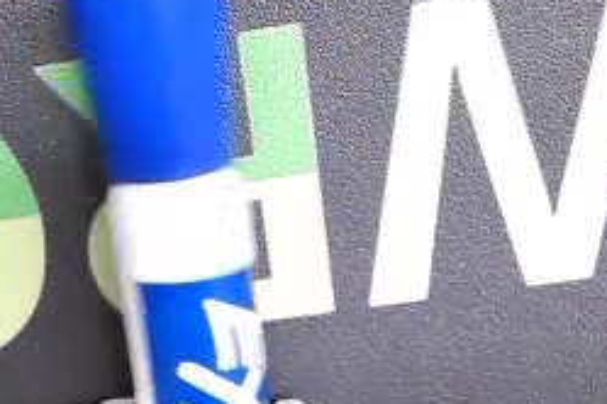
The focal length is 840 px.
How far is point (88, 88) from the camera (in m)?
0.102
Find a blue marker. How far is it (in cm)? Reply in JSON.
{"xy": [196, 397], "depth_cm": 10.8}
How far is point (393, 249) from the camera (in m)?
0.114
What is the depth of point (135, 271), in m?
0.105
